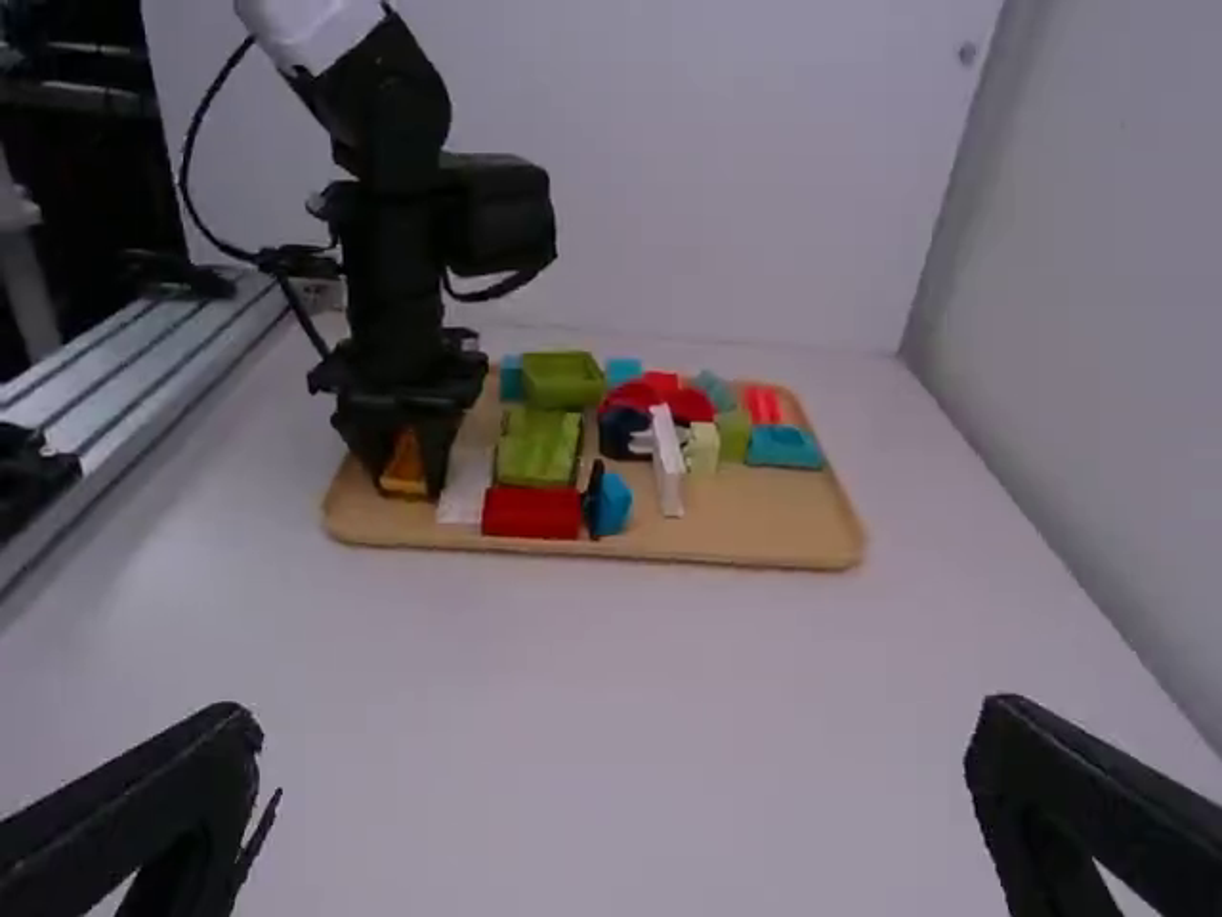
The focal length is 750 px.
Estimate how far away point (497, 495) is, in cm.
50.6
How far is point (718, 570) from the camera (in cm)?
50.1
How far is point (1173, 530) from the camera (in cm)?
47.9
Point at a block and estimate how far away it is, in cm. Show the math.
Pixel: (778, 447)
Edge pixels: (752, 444), (820, 448)
Apparent size = √((820 - 752)² + (448 - 444)²) = 68 px
Physical size ≈ 5.7 cm
Distance from the camera = focal length × physical size / apparent size = 750 × 5.7 / 68 = 62.9 cm
